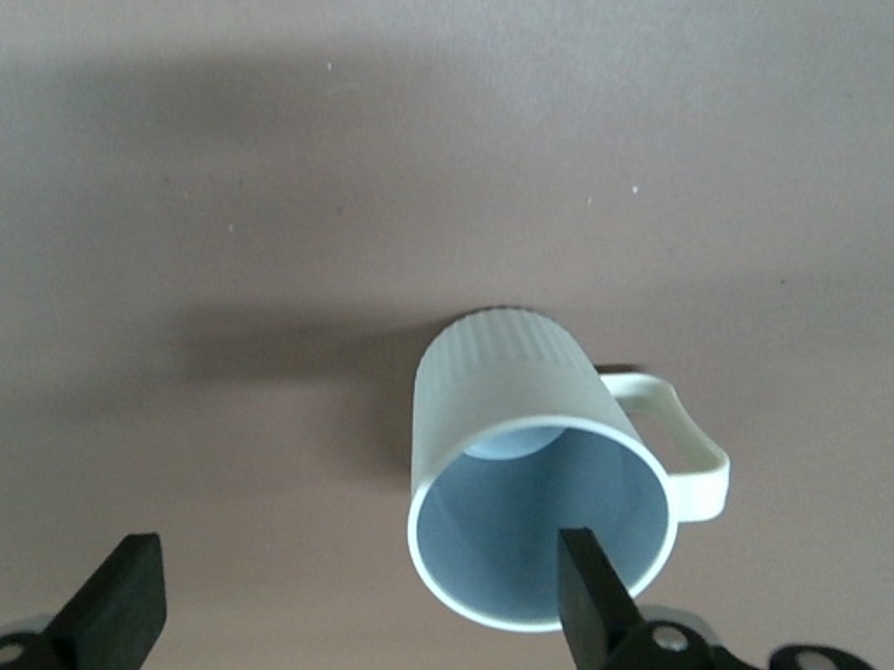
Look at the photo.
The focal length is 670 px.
Question: Please report the distance between the fingertips and the cup. Tell me briefly.
Answer: About 150 mm from the cup.

